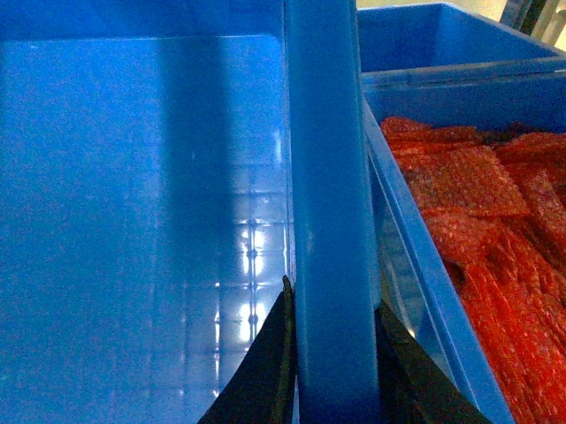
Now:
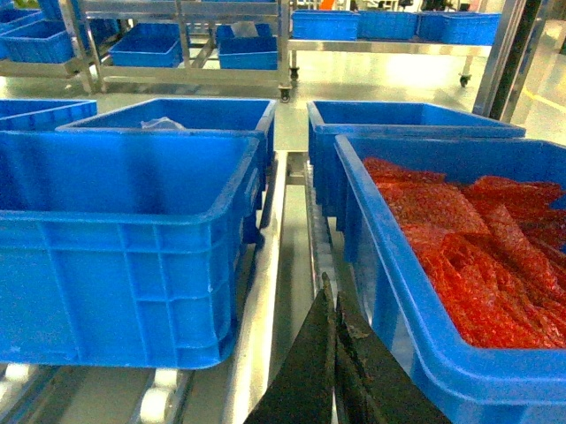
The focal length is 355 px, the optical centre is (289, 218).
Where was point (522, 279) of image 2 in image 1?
[563, 271]
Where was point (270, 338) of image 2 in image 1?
hidden
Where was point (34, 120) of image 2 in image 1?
hidden
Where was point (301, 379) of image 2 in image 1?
on the gripper
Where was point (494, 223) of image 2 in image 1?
[533, 193]
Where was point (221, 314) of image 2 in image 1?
hidden
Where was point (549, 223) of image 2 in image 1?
out of view
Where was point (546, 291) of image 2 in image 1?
out of view
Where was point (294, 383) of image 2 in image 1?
on the gripper
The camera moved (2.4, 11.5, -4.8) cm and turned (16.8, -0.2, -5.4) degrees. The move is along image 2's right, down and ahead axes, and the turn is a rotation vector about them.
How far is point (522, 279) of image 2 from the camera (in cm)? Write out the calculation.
Same point in image 1: (563, 271)
Lens distortion: small
Without the rotation = (563, 271) rotated by (-16.8, 0.2, 5.4) degrees = (582, 416)
Disparity in y = 416 − 279 = 137 px
Pixels from centre = 416 − 218 = 198 px
Depth = (focal length × move down − pixels from centre × move ahead) ÷ disparity = (355 × 11.5 − 198 × (-4.8)) ÷ 137 = (4082.5 − (-950.4)) ÷ 137 = 5032.9 ÷ 137 = 36.7 cm
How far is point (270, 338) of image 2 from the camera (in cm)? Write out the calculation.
Same point in image 1: hidden, so can't triangulate
Estimated depth ≈ 35.2 cm
